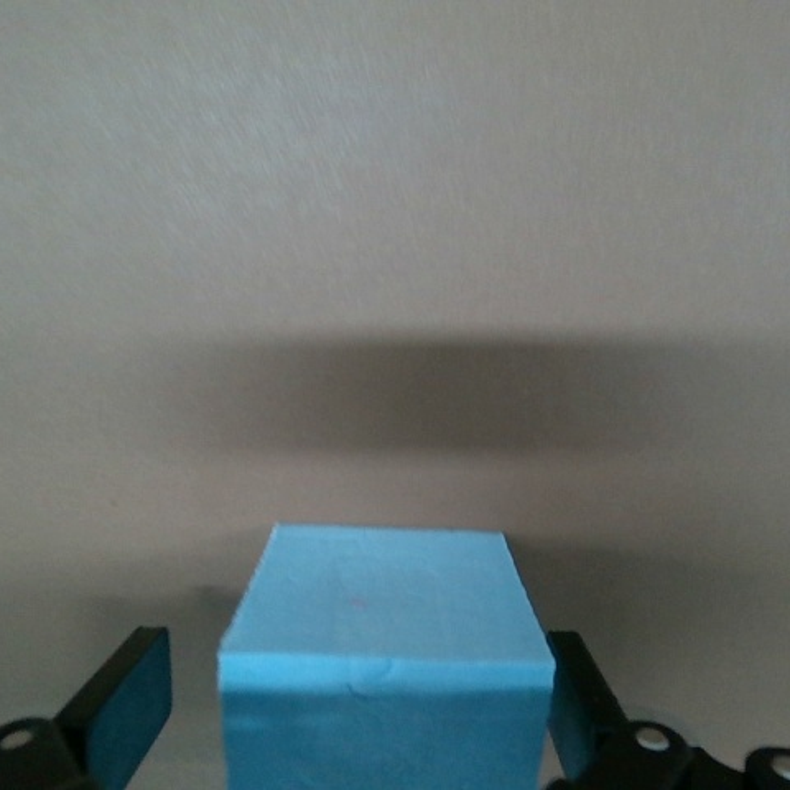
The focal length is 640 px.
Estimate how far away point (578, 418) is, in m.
0.161
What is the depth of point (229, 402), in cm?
15.7
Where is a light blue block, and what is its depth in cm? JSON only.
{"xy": [385, 659], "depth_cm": 11.4}
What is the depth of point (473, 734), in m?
0.117
